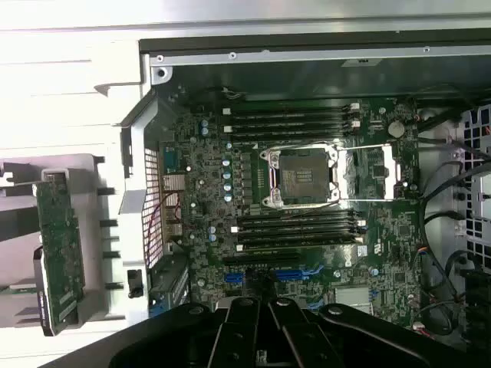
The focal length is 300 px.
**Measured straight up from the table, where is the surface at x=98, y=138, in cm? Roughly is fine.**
0

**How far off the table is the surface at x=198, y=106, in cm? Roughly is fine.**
2

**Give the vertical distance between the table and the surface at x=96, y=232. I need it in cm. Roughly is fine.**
0

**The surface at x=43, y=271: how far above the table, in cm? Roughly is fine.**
8

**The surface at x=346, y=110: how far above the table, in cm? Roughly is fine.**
2

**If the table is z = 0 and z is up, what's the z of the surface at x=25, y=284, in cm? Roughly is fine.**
3

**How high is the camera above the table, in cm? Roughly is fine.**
37

